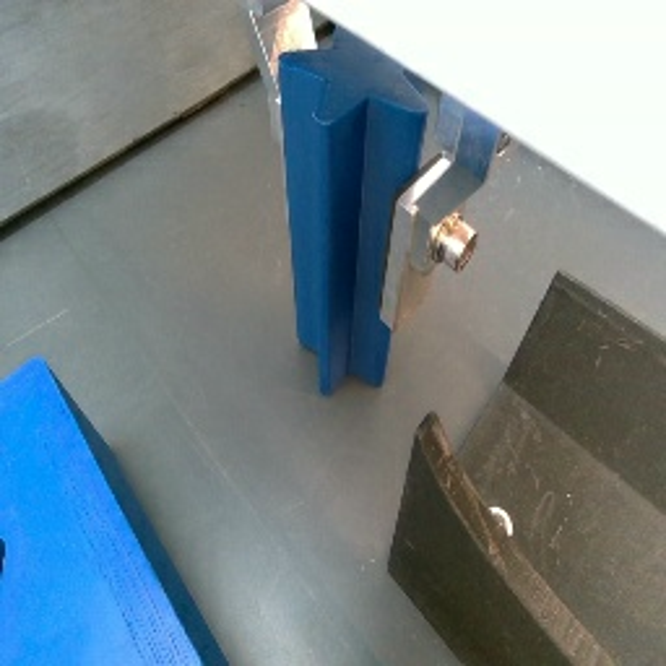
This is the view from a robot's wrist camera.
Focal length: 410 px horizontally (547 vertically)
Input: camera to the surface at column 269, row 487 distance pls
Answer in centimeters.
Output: 16.0
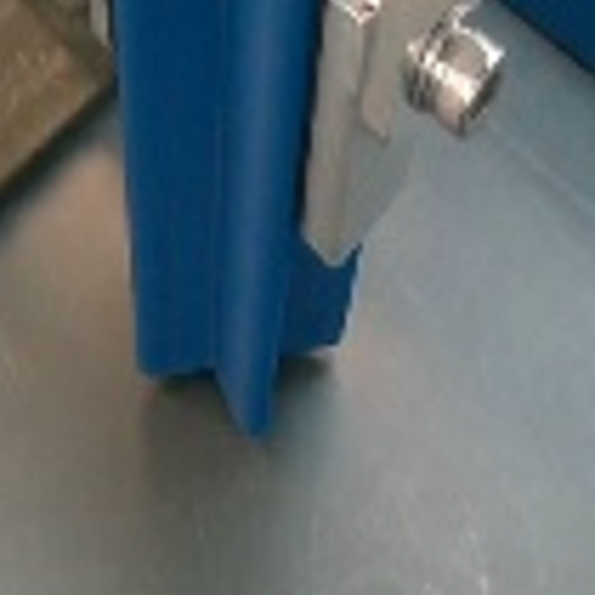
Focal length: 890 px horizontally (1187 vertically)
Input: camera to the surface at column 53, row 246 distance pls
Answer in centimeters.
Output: 19.4
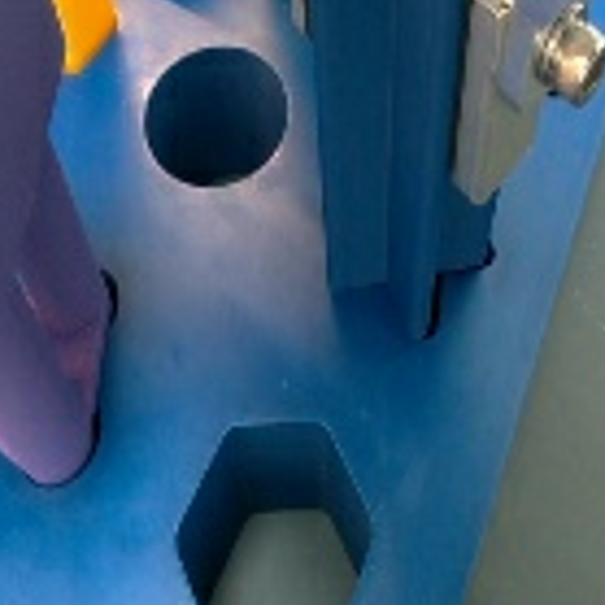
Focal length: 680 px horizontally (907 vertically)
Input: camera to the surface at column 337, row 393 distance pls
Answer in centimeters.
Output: 17.2
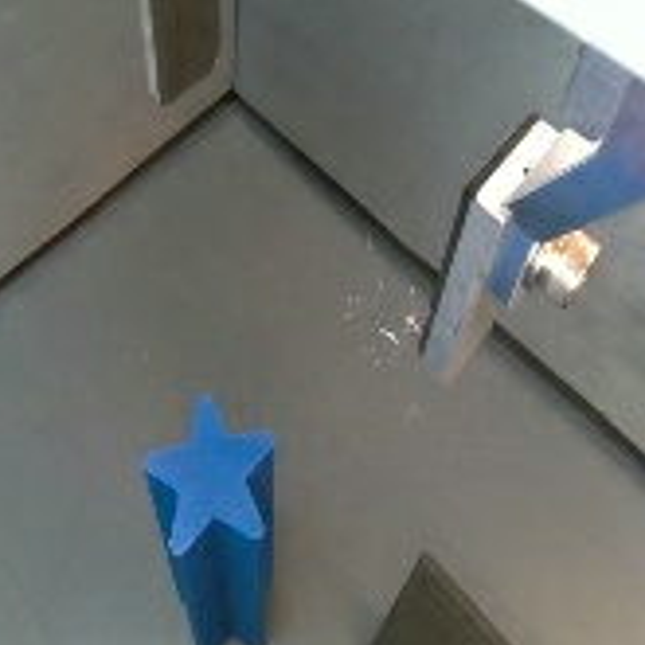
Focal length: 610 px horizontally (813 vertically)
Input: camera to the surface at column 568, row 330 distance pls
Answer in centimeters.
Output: 33.0
